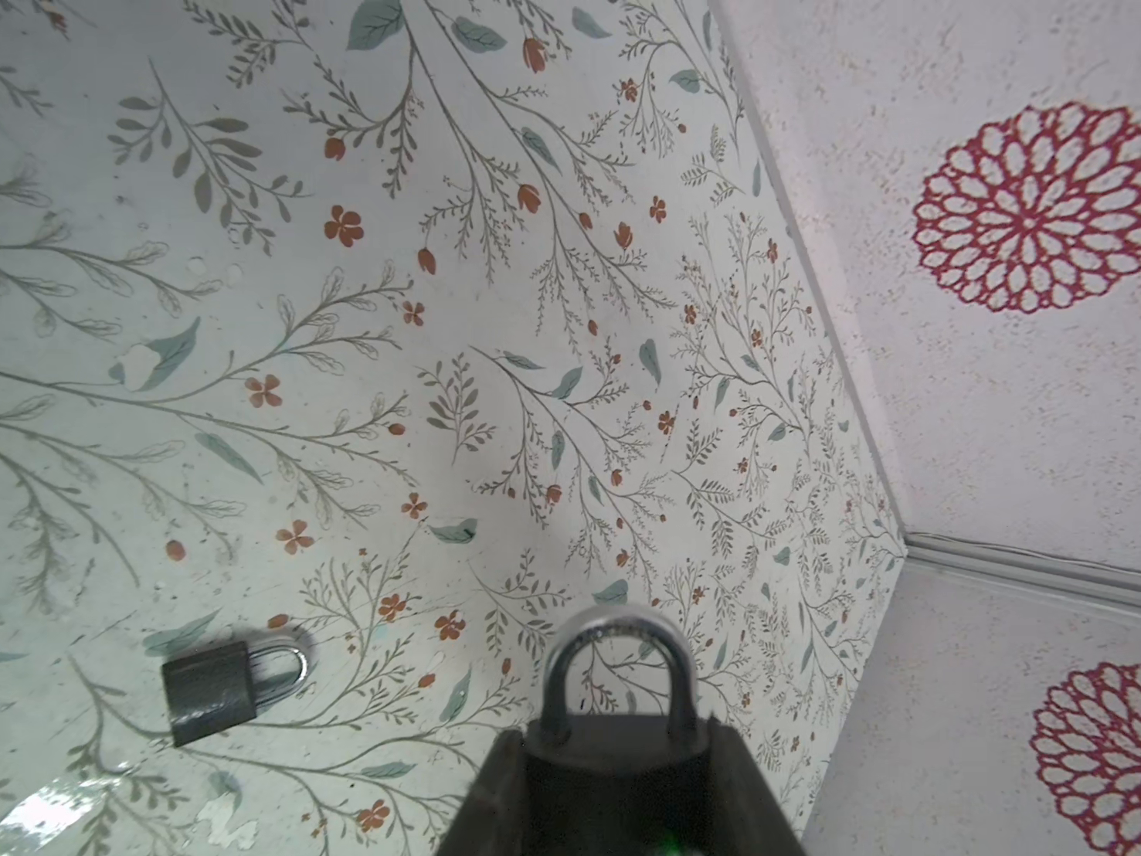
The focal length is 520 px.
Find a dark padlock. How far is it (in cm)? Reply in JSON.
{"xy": [616, 770], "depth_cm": 8.0}
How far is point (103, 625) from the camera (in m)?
0.199
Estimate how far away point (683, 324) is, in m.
0.397
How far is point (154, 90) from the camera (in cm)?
19.6
